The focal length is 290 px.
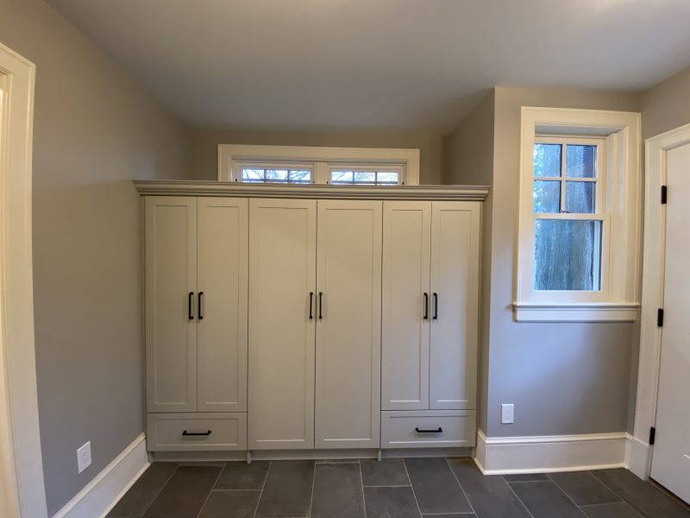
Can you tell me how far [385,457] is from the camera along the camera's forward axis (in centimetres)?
203

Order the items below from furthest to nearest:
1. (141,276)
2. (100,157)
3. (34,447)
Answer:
(141,276)
(100,157)
(34,447)

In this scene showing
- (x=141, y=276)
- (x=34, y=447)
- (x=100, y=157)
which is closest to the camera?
(x=34, y=447)

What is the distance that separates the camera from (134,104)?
183cm

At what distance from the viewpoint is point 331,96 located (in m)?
1.96

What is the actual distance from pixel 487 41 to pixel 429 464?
251cm

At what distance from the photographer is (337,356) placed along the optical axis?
6.53 feet

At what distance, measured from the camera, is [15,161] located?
3.68 feet

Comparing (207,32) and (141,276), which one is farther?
(141,276)

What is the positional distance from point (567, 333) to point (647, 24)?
5.43 ft

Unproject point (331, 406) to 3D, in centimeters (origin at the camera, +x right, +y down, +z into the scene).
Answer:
(-9, 100, 199)

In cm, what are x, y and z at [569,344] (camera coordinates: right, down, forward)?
(146, 55, 192)

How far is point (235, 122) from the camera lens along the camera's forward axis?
236 cm

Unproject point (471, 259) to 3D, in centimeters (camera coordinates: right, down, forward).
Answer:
(86, 0, 199)

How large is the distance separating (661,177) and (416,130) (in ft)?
5.31

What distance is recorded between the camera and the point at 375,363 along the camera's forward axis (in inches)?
78.4

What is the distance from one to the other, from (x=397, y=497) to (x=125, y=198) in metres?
2.37

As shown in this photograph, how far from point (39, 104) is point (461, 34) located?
1.89 m

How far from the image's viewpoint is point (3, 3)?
1096mm

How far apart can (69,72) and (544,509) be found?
3280 mm

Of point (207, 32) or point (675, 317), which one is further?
point (675, 317)

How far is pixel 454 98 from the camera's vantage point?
1.99 m

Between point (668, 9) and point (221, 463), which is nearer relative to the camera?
point (668, 9)
